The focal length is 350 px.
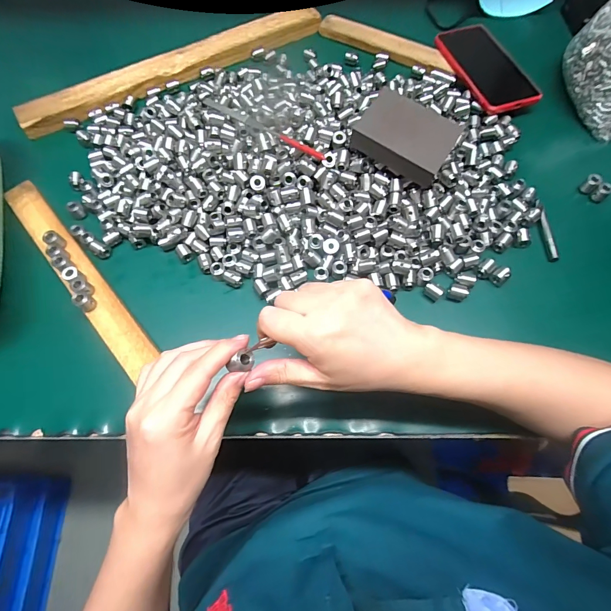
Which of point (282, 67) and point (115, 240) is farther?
point (282, 67)

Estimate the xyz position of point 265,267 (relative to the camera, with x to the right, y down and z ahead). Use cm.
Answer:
(-4.4, -4.2, 38.5)

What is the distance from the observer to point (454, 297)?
37.5 centimetres

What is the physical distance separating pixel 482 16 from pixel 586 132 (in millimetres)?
258

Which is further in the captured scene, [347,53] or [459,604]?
[347,53]

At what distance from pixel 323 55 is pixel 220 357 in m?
0.493

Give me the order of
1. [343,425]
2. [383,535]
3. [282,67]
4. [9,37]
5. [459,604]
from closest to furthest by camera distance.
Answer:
1. [459,604]
2. [383,535]
3. [343,425]
4. [282,67]
5. [9,37]

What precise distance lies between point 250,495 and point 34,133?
0.563 m

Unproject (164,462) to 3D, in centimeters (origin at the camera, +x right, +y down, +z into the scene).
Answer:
(-8.7, 9.7, 21.5)

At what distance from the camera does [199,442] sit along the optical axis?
9.07 inches

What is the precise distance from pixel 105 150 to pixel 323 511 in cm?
48.3

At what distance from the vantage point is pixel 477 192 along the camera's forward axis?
40.5cm

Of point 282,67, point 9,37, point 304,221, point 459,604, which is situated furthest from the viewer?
point 9,37

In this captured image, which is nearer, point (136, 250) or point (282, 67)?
point (136, 250)

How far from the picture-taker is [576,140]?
491mm

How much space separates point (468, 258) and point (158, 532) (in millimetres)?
373

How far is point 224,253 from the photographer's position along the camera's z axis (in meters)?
0.391

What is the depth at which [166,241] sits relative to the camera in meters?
0.394

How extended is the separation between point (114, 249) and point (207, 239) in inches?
4.38

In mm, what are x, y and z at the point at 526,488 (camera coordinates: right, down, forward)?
(275, 227, 434)

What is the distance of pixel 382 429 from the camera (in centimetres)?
32.6

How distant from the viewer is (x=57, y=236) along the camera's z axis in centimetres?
38.1

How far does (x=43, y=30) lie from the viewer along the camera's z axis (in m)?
0.671
